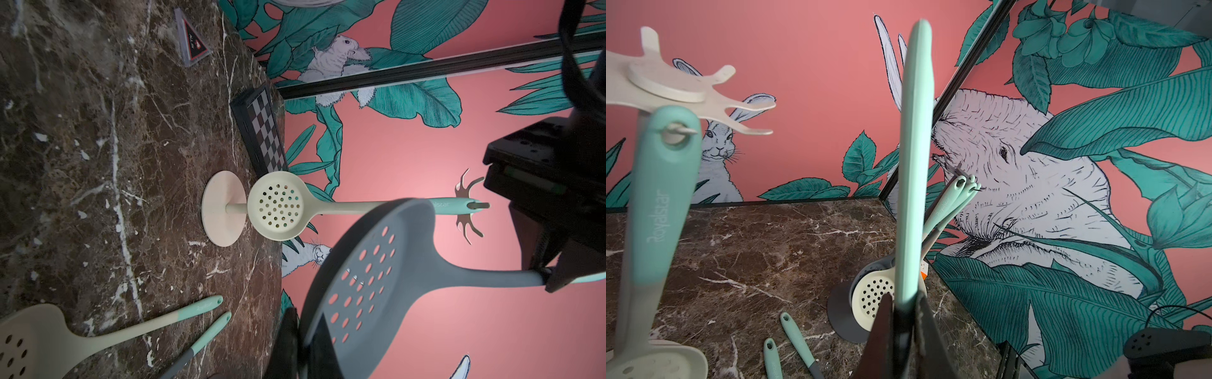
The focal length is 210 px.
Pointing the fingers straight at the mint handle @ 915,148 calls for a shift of 0.4 cm right and 6.7 cm up.
